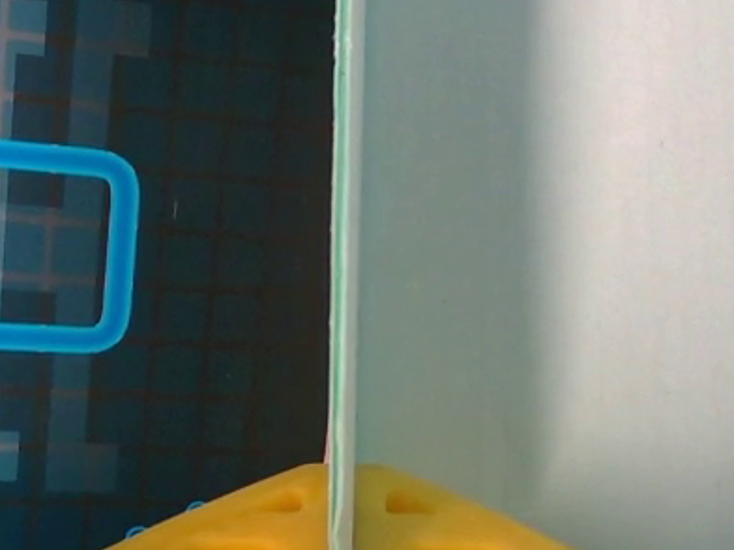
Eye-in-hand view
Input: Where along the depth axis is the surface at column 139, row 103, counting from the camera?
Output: Approximately 45.6 cm.
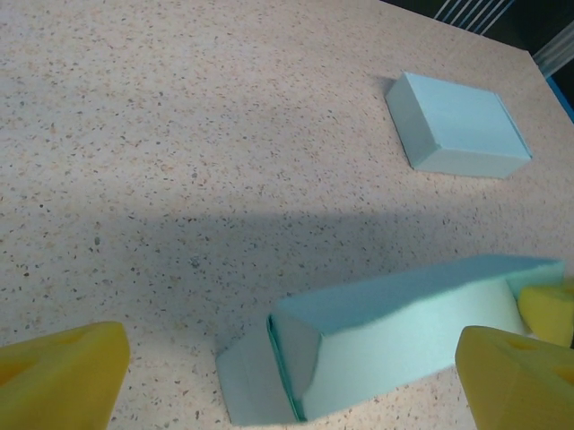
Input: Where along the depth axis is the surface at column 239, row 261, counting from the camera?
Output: Approximately 25.6 cm.
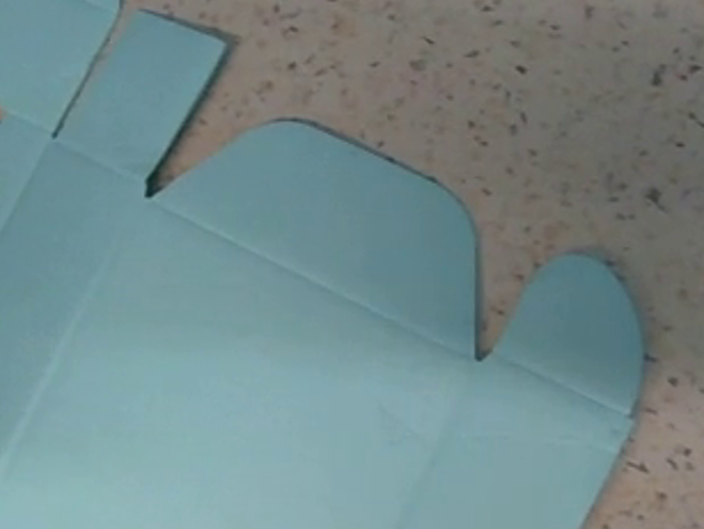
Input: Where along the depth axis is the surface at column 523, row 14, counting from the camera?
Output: Approximately 24.7 cm.
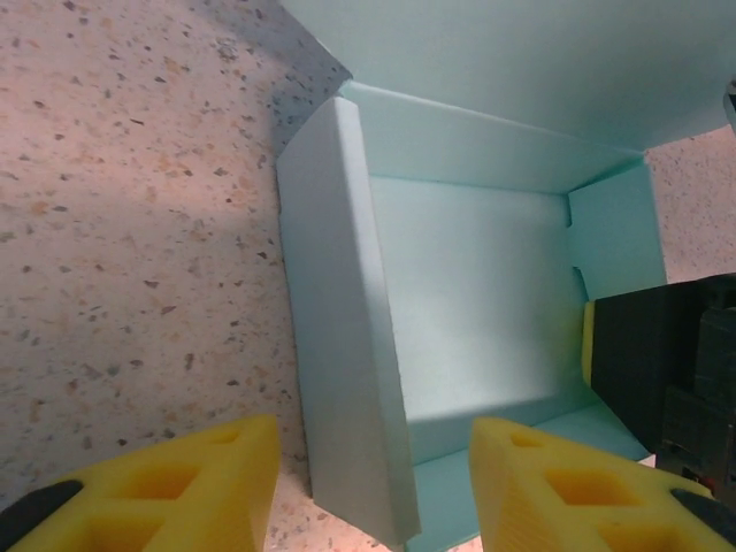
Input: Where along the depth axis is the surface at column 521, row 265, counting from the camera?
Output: Approximately 19.1 cm.
